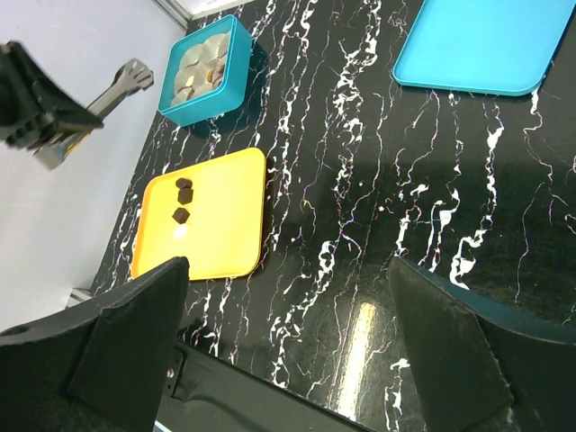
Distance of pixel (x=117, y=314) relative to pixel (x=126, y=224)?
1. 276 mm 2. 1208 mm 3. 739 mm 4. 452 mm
3
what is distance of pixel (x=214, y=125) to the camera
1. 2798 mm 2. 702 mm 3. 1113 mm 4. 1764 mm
2
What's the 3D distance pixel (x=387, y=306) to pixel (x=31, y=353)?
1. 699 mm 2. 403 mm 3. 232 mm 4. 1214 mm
2
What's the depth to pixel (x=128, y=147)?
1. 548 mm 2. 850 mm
2
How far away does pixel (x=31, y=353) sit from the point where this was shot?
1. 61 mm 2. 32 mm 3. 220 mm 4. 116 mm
1
